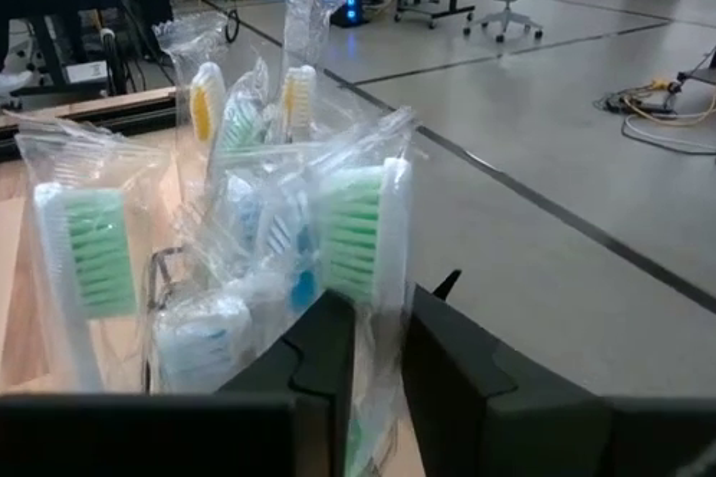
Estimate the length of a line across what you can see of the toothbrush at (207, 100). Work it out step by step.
Real span ≈ 2.9 cm
Endpoints: (207, 62), (207, 140)
Span in the image = 140 − 62 = 78 px
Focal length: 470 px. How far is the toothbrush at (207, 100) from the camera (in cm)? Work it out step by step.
Distance from the camera = focal length × real span ÷ span in the image = 470 × 2.9 ÷ 78 = 17.5 cm
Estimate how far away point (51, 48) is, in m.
2.967
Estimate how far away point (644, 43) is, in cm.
394.0
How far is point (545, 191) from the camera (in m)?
2.076
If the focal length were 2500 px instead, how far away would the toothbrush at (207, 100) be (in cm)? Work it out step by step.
Distance from the camera = focal length × real span ÷ span in the image = 2500 × 2.9 ÷ 78 = 92.9 cm
